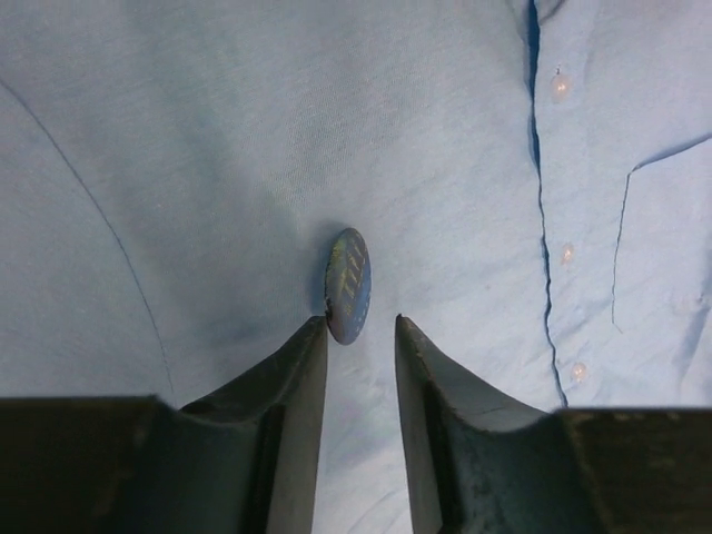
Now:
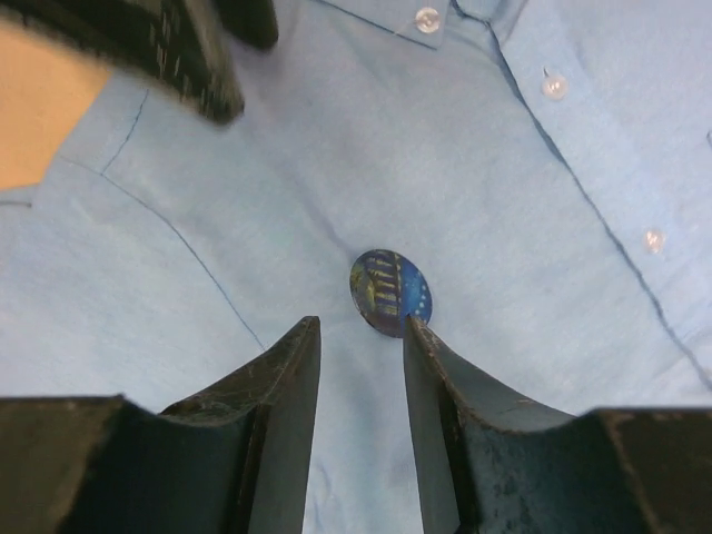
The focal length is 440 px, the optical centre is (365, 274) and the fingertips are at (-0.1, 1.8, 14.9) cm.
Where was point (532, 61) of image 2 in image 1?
[556, 52]
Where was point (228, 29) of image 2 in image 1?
out of view
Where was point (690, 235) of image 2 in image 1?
[586, 253]
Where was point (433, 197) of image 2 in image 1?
[424, 170]
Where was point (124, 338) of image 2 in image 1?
out of view
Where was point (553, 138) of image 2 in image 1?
[540, 140]
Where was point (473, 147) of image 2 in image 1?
[477, 127]
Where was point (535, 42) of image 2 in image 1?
[567, 33]
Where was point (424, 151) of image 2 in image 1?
[434, 115]
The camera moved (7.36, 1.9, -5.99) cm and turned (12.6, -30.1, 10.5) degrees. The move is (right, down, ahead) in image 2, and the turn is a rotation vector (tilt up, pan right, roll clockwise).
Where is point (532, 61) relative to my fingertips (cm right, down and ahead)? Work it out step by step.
In image 1: (556, 52)
Lens distortion: small
Corrected for the turn = (556, 52) rotated by (-12.6, 30.1, -10.5) degrees = (839, 30)
Parallax in x = 839 − 532 = 307 px
Pixels from centre = 839 − 365 = 474 px
Depth = (focal length × move right − pixels from centre × move ahead) / parallax = (440 × 7.36 − 474 × (-5.99)) / 307 = (3238.4 − (-2839.26)) / 307 = 6077.66 / 307 = 19.8 cm
Right of the camera = (x − centre x) × depth / focal length = (532 − 365) × 19.8 / 440 = 7.5 cm
Down from the camera = (y − centre y) × depth / focal length = (61 − 274) × 19.8 / 440 = -9.6 cm
Offset = (right, down, depth) − fingertips = (7.5, -9.6, 19.8) − (-0.1, 1.8, 14.9) = (7.6, -11.4, 4.9) cm
Between the fingers? no
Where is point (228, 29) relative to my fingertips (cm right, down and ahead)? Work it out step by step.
In image 1: out of view, so can't triangulate
Depth by eye ≈ 15.7 cm
Right of the camera ≈ -4.9 cm
Down from the camera ≈ -8.9 cm
Offset = (right, down, depth) − fingertips = (-4.9, -8.9, 15.7) − (-0.1, 1.8, 14.9) = (-4.8, -10.7, 0.8) cm
Between the fingers? no
